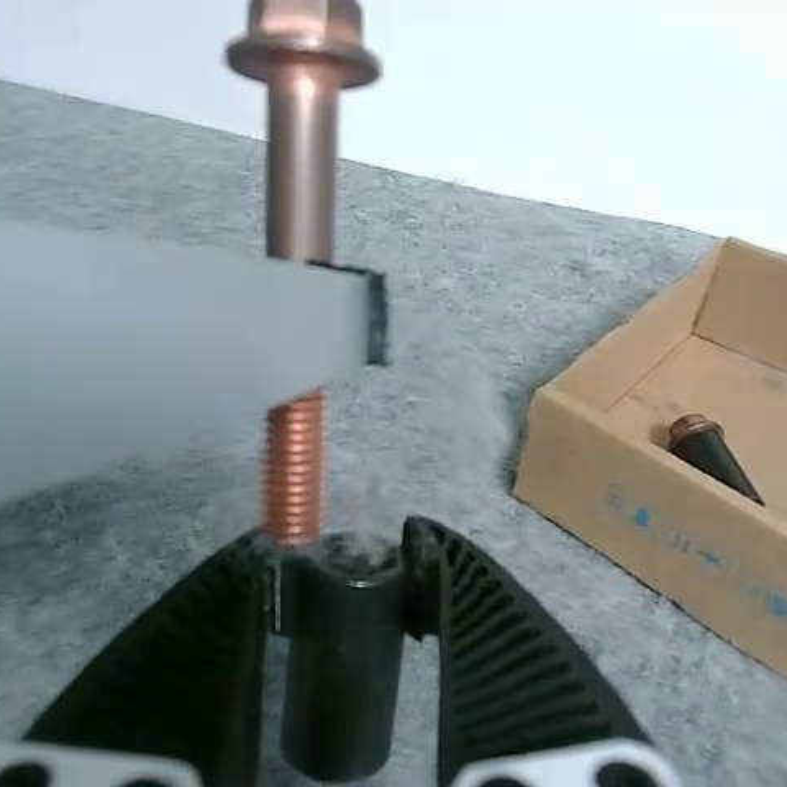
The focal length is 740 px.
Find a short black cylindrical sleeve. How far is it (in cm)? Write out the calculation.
Pixel: (340, 673)
Edges: (289, 657), (400, 657)
Apparent size = 400 - 289 = 111 px
True size ~ 1.7 cm
Depth = focal length * true size / apparent size = 740 * 1.7 / 111 = 11.3 cm
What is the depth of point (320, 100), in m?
0.10
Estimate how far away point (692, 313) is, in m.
0.34
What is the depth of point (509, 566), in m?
0.25
